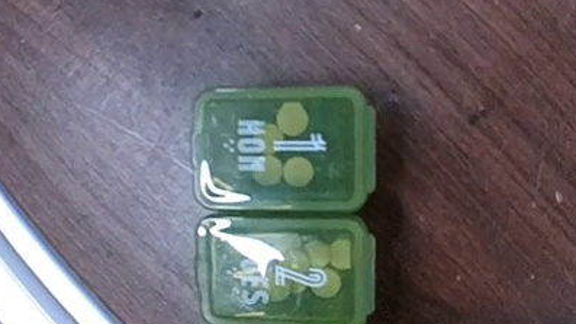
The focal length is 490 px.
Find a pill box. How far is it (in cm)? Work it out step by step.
Position in the image: (270, 148)
Edges: (193, 149), (375, 149)
Apparent size = 375 - 193 = 182 px
Real size: about 4.2 cm
Depth = focal length * real size / apparent size = 490 * 4.2 / 182 = 11.3 cm
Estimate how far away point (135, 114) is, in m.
0.136
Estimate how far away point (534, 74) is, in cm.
12.8
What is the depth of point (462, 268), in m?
0.129
